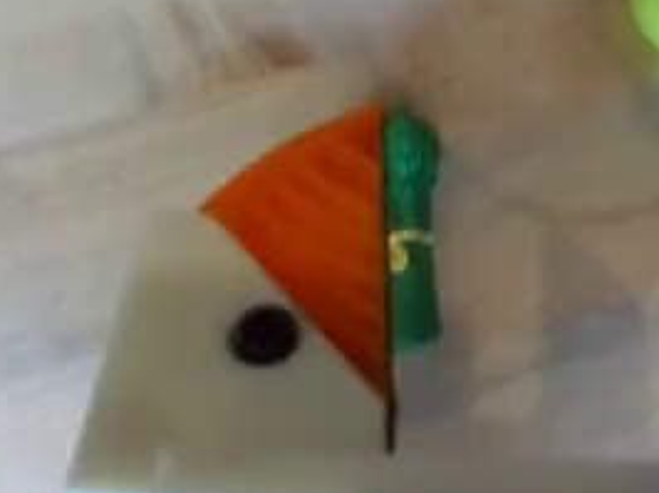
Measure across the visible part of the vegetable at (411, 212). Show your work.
Physical size ≈ 9.9 cm
Opposite edges: (411, 112), (411, 350)
Apparent size = 350 - 112 = 238 px
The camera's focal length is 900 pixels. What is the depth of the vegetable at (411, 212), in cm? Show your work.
Depth = focal length * physical size / apparent size = 900 * 9.9 / 238 = 37.4 cm
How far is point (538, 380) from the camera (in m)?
0.370
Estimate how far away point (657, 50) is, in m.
0.434
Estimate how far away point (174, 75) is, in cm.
39.2
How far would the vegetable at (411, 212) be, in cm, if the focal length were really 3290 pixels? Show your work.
Depth = focal length * physical size / apparent size = 3290 * 9.9 / 238 = 136.9 cm
